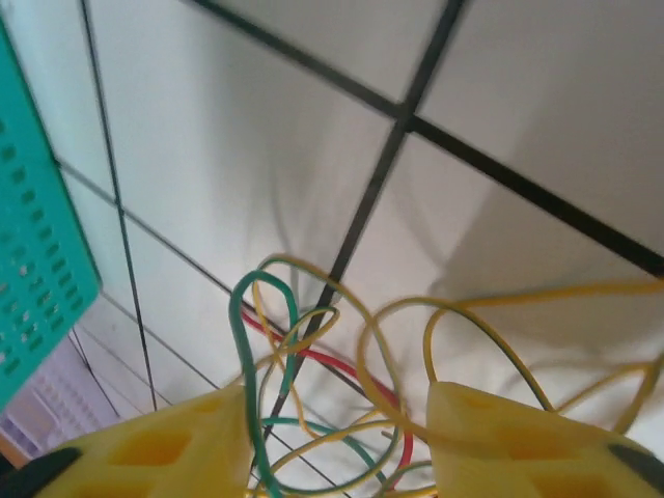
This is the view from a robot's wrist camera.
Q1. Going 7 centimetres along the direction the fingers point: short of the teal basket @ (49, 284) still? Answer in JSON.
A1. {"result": true}

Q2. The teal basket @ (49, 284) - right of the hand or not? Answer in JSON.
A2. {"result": false}

